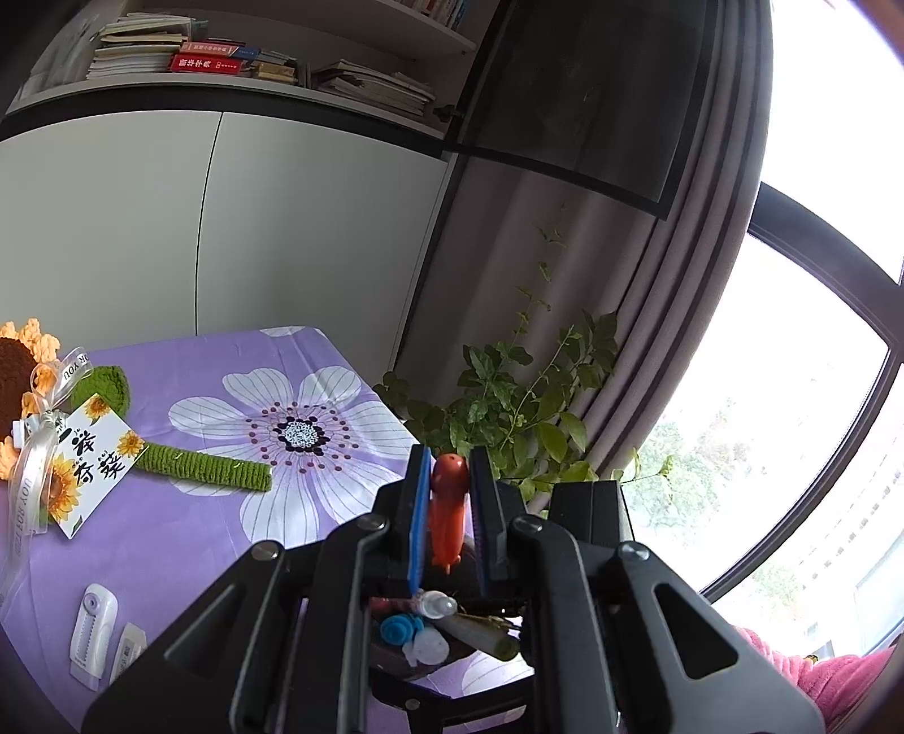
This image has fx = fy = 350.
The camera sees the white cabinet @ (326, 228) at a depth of 61.8 centimeters.
